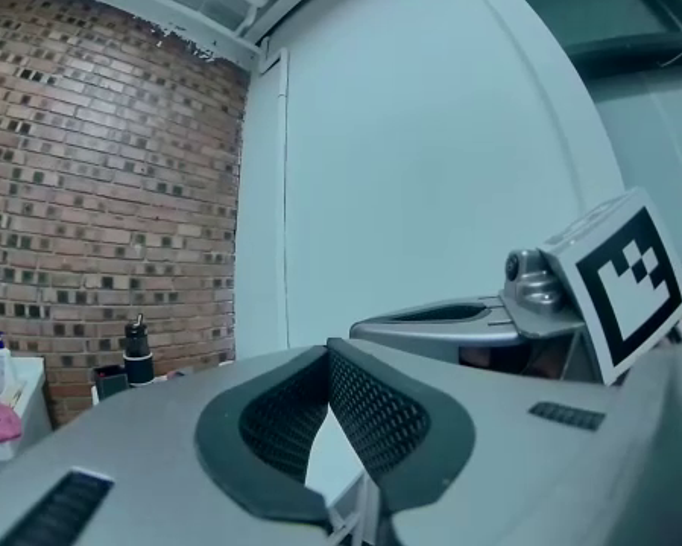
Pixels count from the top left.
Input: For the surface at (400,198) and the surface at (199,119), whose distance to the camera is larger?
Output: surface at (199,119)
Input: The surface at (217,227) is how far from the camera? In centimetres, please. Number only.
Output: 101.3
Input: For this image, determine the depth of the surface at (336,95). In centimetres, please. Number only.
Output: 69.5
Input: Find the distance between the surface at (331,60) and the camera. In centimetres, please. Number only.
Output: 70.2
Input: Find the distance between the surface at (313,388) and the camera. In centimetres, please. Number only.
Output: 10.1
